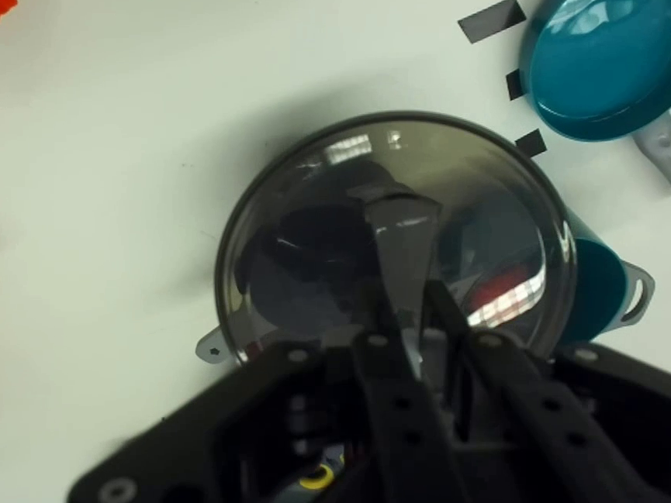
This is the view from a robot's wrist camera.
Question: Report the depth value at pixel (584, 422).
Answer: ~9.7 cm

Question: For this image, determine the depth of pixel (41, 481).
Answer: ~57.2 cm

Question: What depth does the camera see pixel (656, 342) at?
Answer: ~56.0 cm

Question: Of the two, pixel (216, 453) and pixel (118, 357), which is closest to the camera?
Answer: pixel (216, 453)

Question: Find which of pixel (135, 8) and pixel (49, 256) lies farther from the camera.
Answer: pixel (49, 256)

